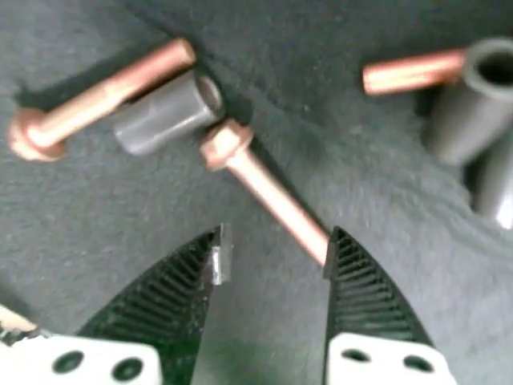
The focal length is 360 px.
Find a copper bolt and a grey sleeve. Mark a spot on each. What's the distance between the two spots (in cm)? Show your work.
Copper bolt: at (264, 188), depth ≈ 13.1 cm
Grey sleeve: at (167, 115), depth ≈ 11.9 cm
Gap in the image plane ≈ 4.0 cm
Depth gap = 13.1 - 11.9 = 1.2 cm
Straight-line distance = √(gap in the image plane² + depth gap²) = √(4.0² + 1.2²) = 4.2 cm
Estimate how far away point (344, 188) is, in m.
0.134
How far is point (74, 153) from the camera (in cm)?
14.9
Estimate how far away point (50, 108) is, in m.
0.140
